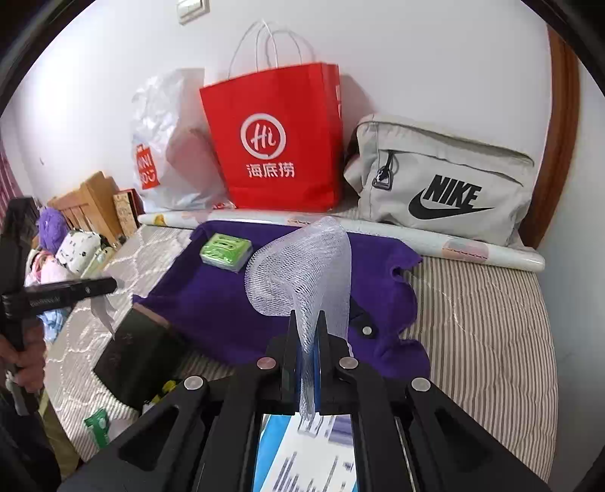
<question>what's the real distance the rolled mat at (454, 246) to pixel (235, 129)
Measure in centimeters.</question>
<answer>40.9 centimeters</answer>
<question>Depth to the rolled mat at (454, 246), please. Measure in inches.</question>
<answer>11.8 inches</answer>
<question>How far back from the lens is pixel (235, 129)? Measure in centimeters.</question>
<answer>35.2 centimeters</answer>
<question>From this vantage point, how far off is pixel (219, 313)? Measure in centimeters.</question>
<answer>29.2 centimeters</answer>
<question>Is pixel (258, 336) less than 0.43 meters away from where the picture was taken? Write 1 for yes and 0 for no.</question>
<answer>1</answer>
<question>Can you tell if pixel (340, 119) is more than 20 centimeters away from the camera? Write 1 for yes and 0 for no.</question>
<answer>1</answer>
